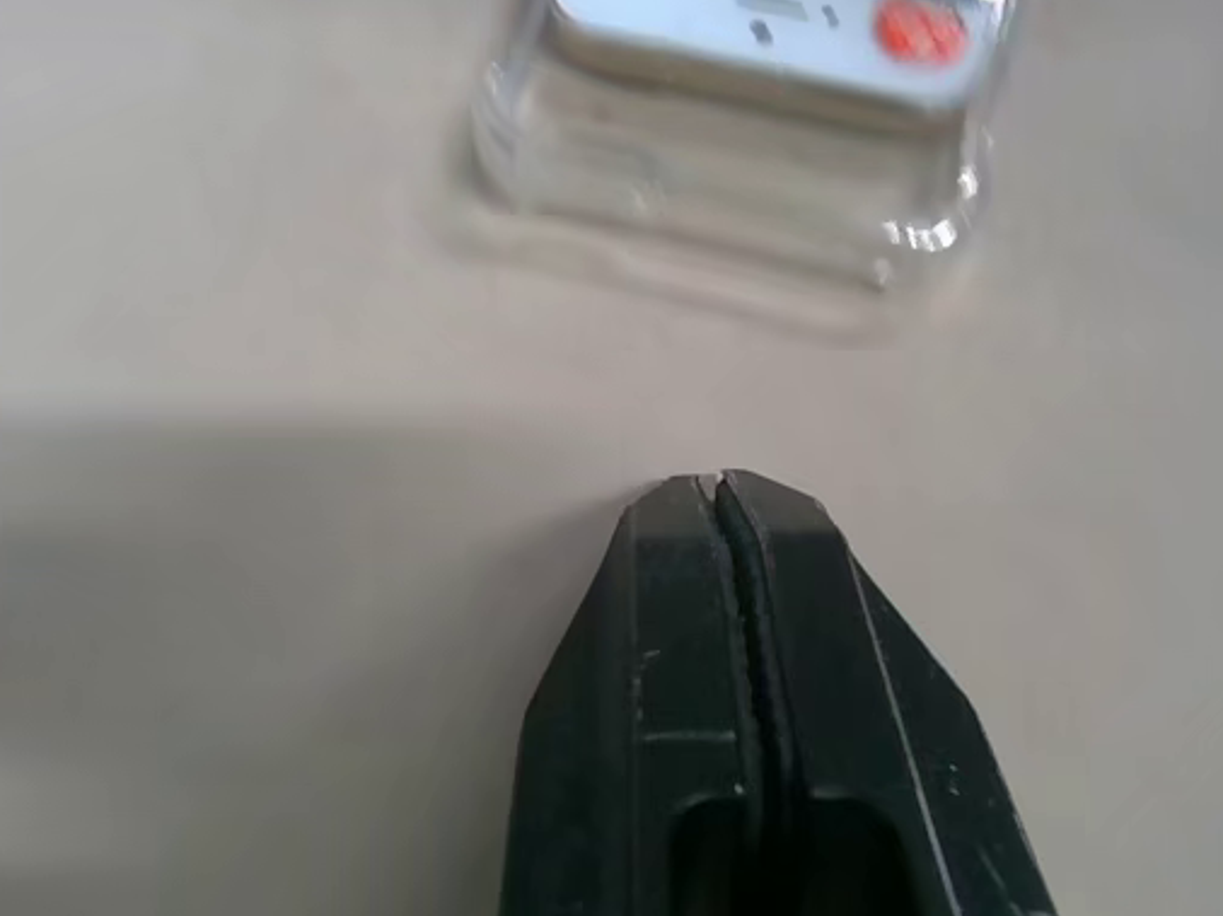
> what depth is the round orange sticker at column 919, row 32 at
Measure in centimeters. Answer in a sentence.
From where the picture was taken, the round orange sticker at column 919, row 32 is about 11.3 centimeters away.
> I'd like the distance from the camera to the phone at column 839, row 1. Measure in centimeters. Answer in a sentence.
The depth of the phone at column 839, row 1 is 11.4 centimeters.
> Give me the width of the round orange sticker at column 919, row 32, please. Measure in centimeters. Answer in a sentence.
From the image, the width of the round orange sticker at column 919, row 32 is estimated at 1.1 centimeters.
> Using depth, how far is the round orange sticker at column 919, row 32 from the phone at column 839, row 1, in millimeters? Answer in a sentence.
Between the round orange sticker at column 919, row 32 and the phone at column 839, row 1, the distance is 10 millimeters.
